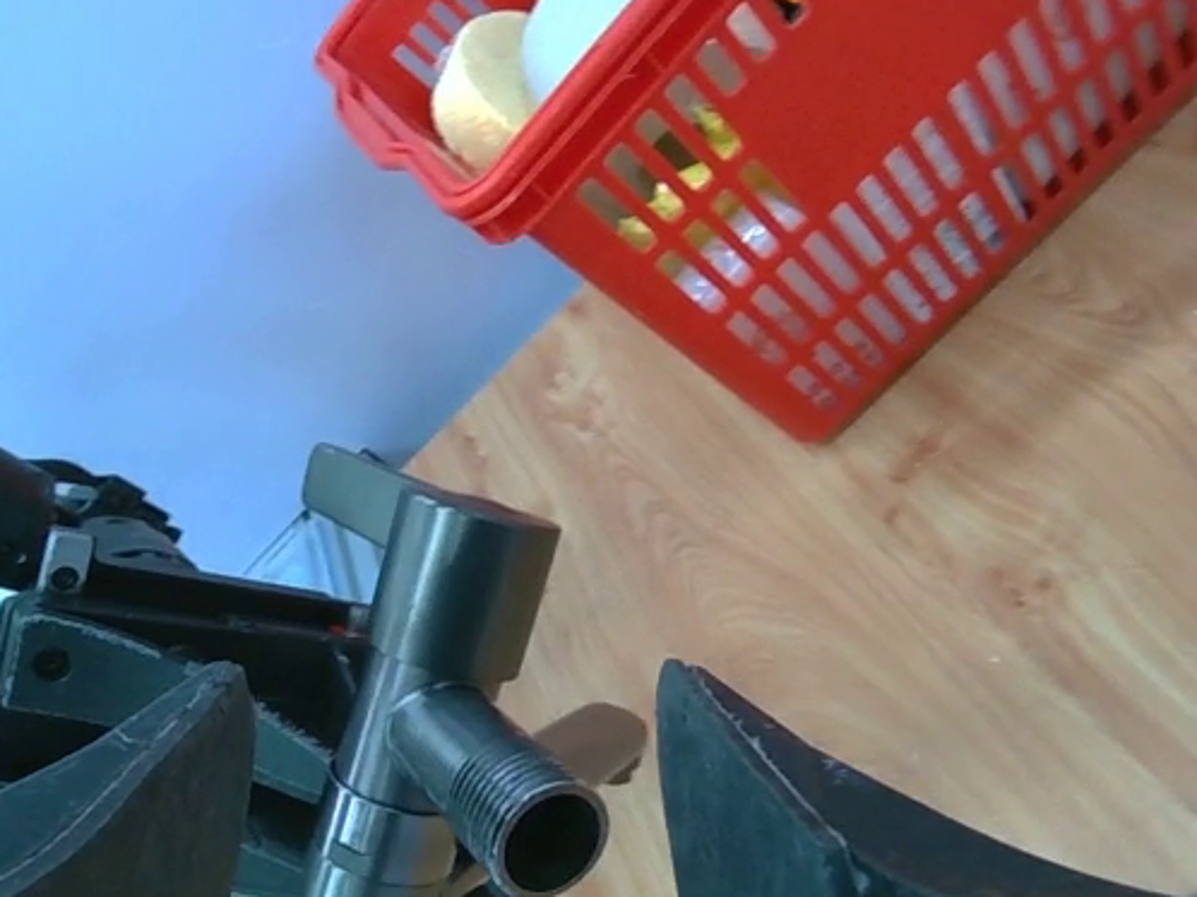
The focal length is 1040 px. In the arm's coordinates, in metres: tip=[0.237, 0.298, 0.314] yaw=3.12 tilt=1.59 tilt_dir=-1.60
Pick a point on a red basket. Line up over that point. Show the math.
Red basket: at (897, 119)
Spot straight below the gripper: (488, 727)
Error right in the image: about 0.086 m
Error up in the image: about 0.313 m
Image right, in the arm's axes = (cos(yaw), sin(yaw)) = (cos(3.12), sin(3.12)) = (-1.000, 0.022)
Image up, in the arm's axes = (-sin(yaw), cos(yaw)) = (-0.022, -1.000)
Move = error right * image right + error up * image up = 0.086 * (-1.000, 0.022) + 0.313 * (-0.022, -1.000) = (-0.093, -0.311) m
Target = tip + move = (0.237, 0.298) + (-0.093, -0.311) = (0.144, -0.013) m
Distance to move = sqrt((-0.093)^2 + (-0.311)^2) = 0.325 m
Already lined up (within 0.02 m)? 0.325 >= 0.02, so no
